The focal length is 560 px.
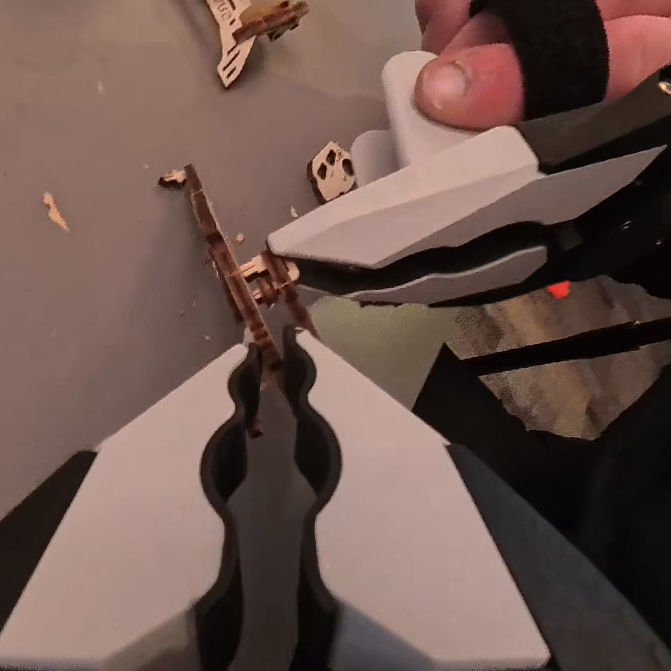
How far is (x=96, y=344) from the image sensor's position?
0.16 meters

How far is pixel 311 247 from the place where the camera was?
142mm

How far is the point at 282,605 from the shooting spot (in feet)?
0.61

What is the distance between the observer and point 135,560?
6.9 cm

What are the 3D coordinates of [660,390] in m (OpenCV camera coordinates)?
(0.156, 0.030, 0.298)

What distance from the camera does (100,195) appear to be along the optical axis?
176 mm

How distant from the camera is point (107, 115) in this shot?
18.5cm

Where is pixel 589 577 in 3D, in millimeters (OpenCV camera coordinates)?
(32, 32, 74)

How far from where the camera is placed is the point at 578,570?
0.07 m

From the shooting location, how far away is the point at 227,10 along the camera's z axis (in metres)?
0.22

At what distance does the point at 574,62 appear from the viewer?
15.4cm
